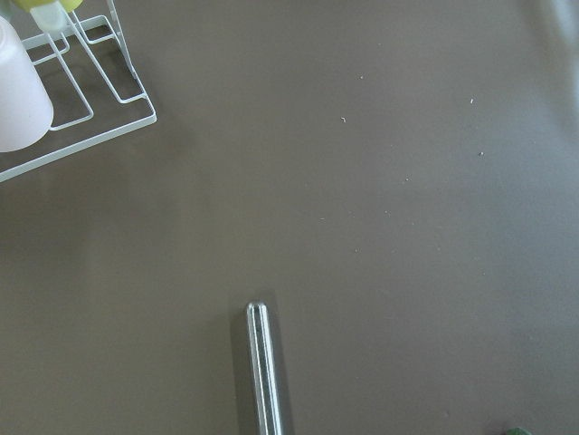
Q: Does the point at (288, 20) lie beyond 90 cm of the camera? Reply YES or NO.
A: NO
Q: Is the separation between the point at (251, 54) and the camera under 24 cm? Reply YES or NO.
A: NO
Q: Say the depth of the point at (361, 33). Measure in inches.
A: 21.0 in
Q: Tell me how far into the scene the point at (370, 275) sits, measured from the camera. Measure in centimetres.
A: 45.4 cm
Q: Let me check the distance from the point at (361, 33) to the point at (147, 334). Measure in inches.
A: 17.0 in
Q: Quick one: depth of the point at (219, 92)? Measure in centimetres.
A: 47.6 cm
